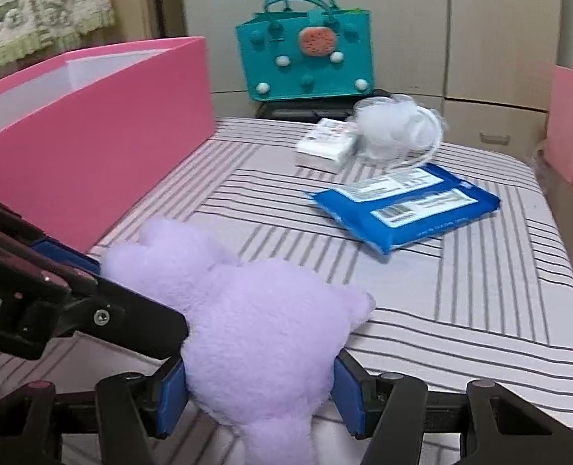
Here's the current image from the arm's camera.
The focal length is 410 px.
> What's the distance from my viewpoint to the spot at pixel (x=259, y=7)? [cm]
Estimated at 98.0cm.
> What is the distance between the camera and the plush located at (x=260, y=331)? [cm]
12.9cm.
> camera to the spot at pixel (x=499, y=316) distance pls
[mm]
Roughly 214mm from the viewpoint.
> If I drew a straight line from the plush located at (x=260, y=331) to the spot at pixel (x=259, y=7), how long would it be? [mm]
My estimate is 1057mm.
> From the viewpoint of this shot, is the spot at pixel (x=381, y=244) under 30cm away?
yes
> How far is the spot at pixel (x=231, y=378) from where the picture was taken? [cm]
Estimated at 12.1cm.
